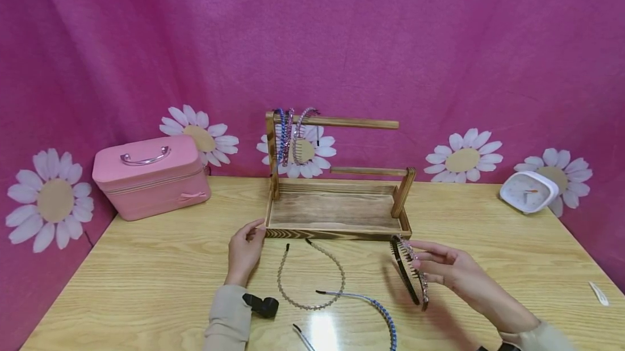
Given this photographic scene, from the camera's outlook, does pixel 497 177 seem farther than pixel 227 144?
Yes

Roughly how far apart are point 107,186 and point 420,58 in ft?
2.101

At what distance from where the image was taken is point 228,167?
70.9 cm

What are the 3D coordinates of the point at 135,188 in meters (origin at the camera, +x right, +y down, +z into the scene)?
(-0.350, 0.028, 0.553)

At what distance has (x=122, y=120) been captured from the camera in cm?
59.9

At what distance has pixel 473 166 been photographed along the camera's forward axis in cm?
71.0

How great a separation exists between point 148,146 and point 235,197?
0.730 feet

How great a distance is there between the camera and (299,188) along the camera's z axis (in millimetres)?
681

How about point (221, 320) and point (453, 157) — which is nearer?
point (221, 320)

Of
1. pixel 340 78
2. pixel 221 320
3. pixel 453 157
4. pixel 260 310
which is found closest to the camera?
pixel 221 320

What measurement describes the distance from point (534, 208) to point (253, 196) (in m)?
0.636

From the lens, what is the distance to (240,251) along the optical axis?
49.6 centimetres

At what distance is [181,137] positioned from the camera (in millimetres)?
618

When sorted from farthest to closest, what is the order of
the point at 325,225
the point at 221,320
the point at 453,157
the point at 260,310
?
the point at 453,157 > the point at 325,225 > the point at 260,310 > the point at 221,320

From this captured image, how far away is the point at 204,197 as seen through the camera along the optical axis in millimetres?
636

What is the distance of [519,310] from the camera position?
0.347 m

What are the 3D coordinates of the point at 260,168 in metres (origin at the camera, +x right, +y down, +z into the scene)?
(-0.130, -0.019, 0.714)

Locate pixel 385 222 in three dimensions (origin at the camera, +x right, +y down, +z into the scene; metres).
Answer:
(0.160, 0.115, 0.629)

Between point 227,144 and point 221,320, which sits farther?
point 227,144

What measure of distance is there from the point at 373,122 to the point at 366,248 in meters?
0.277

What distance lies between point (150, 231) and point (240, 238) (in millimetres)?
212

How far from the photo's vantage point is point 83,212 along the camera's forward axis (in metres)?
0.514

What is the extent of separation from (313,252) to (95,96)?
54.0 cm
